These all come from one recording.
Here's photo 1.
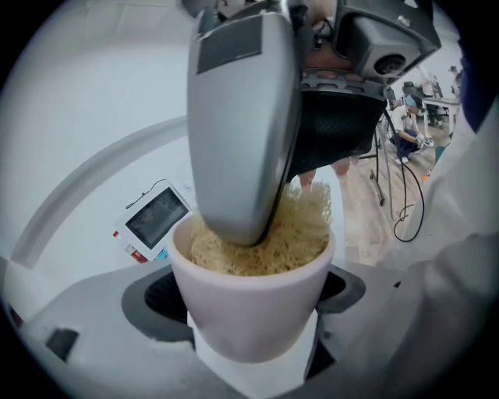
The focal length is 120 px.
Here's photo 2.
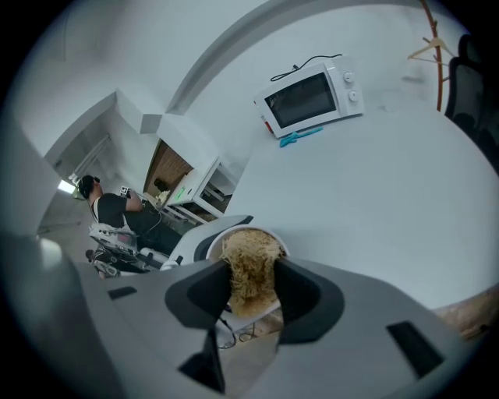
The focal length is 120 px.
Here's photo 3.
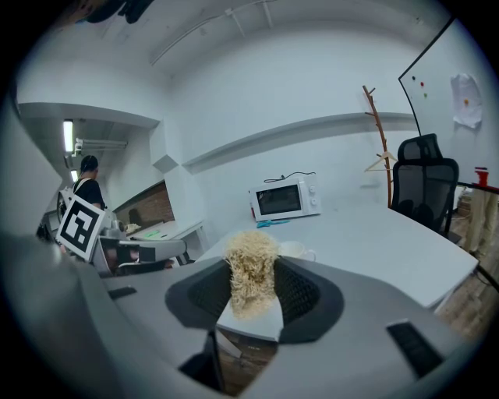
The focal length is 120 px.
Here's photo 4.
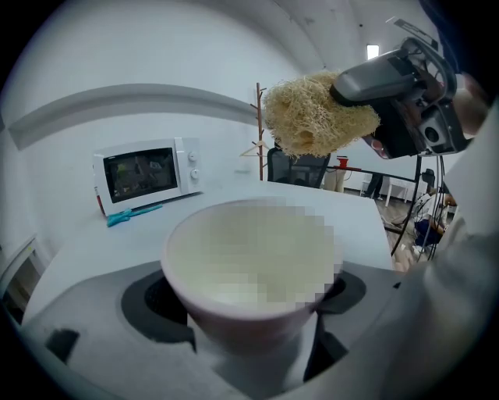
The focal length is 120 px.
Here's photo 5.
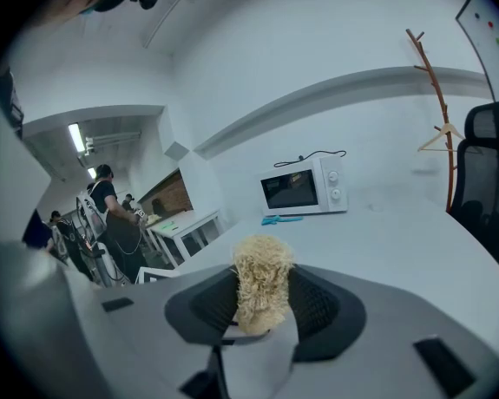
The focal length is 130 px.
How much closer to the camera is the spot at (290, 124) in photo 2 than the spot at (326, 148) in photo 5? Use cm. 32.9 cm
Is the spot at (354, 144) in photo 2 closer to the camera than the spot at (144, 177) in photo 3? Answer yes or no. yes
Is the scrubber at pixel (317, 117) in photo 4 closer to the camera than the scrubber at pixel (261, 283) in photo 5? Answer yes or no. yes
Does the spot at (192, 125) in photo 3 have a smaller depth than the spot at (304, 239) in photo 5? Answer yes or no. no
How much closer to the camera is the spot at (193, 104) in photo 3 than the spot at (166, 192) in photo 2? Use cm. 64.9 cm
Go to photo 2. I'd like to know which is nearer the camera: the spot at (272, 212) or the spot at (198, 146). the spot at (272, 212)
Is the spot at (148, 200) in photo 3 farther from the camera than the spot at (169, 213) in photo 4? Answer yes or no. yes
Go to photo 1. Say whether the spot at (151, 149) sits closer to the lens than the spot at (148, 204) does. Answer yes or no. no
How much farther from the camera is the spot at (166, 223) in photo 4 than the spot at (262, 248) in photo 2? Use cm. 16.4 cm
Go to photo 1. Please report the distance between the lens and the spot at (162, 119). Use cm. ~75.4 cm
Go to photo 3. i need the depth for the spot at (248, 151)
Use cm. ~120.4 cm
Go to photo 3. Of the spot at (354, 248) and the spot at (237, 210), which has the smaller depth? the spot at (354, 248)
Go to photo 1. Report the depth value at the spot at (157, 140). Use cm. ~83.1 cm
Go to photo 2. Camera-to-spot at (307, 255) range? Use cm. ~21.8 cm
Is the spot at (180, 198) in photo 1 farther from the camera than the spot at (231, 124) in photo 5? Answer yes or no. no
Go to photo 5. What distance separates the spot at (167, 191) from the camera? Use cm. ~244.7 cm
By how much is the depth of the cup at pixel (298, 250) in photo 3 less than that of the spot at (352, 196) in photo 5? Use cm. 32.7 cm
